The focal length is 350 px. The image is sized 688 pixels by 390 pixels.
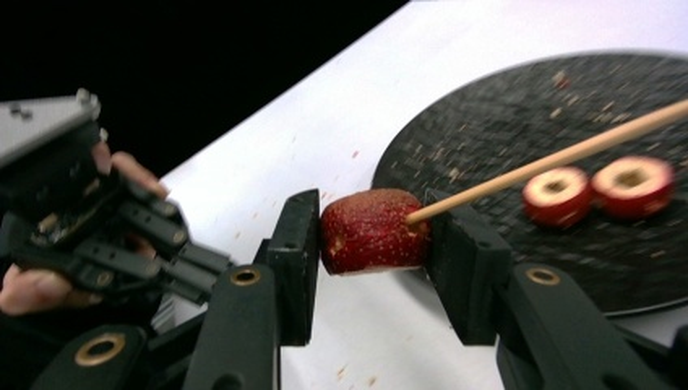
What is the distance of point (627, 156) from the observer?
0.625 feet

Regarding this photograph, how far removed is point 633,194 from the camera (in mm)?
157

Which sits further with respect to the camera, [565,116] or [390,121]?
[390,121]

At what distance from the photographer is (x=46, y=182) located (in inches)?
6.88

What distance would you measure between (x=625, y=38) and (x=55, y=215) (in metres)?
0.41

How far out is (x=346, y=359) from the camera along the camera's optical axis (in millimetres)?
195

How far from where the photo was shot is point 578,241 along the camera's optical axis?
17.1cm

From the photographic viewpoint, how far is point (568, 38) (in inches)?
12.11

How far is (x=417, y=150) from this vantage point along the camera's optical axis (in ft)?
0.88

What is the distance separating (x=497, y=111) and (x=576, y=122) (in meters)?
0.05

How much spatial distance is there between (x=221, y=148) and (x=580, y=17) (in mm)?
452

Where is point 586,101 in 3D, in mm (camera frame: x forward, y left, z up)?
(229, -159, 61)

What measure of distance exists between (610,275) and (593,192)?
53mm

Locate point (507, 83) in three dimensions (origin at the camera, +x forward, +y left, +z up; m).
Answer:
(0.271, -0.126, 0.085)

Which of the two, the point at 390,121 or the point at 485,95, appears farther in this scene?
the point at 390,121

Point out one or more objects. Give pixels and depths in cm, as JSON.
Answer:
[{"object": "black plate", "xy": [487, 147], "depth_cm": 24.5}]

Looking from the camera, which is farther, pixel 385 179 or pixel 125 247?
pixel 385 179

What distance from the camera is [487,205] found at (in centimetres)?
21.3
